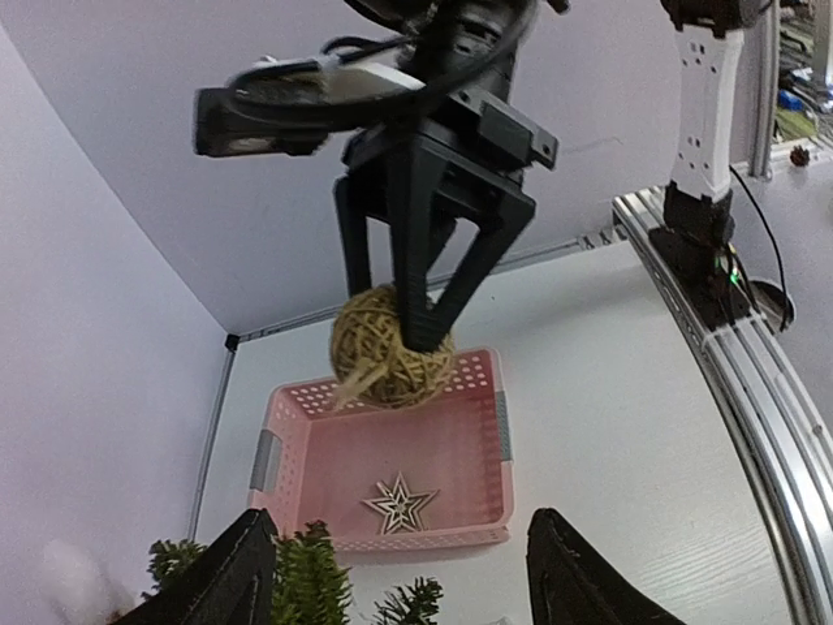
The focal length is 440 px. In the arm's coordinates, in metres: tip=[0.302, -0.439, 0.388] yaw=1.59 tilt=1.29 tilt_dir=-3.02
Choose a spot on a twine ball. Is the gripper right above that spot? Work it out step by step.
Twine ball: at (391, 349)
Spot straight below the gripper: below the image
Error right in the image ≈ -0.014 m
Error up in the image ≈ 0.083 m
Image right, in the arm's axes = (cos(yaw), sin(yaw)) = (cos(1.59), sin(1.59)) = (-0.019, 1.000)
Image up, in the arm's axes = (-sin(yaw), cos(yaw)) = (-1.000, -0.019)
Move = error right × image right + error up × image up = -0.014 × (-0.019, 1.000) + 0.083 × (-1.000, -0.019) = (-0.083, -0.016) m
Goal = tip + move = (0.302, -0.439) + (-0.083, -0.016) = (0.219, -0.455) m
Length of the move = √((-0.083)² + (-0.016)²) = 0.085 m
Lined up (within 0.02 m)? 0.085 ≥ 0.02, so no
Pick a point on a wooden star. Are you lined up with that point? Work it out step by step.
Wooden star: at (400, 504)
Spot straight below the gripper: below the image
Error right in the image ≈ -0.138 m
Error up in the image ≈ 0.163 m
Image right, in the arm's axes = (cos(yaw), sin(yaw)) = (cos(1.59), sin(1.59)) = (-0.019, 1.000)
Image up, in the arm's axes = (-sin(yaw), cos(yaw)) = (-1.000, -0.019)
Move = error right × image right + error up × image up = -0.138 × (-0.019, 1.000) + 0.163 × (-1.000, -0.019) = (-0.160, -0.141) m
Goal = tip + move = (0.302, -0.439) + (-0.160, -0.141) = (0.142, -0.580) m
Length of the move = √((-0.160)² + (-0.141)²) = 0.213 m
Lined up (within 0.02 m)? 0.213 ≥ 0.02, so no
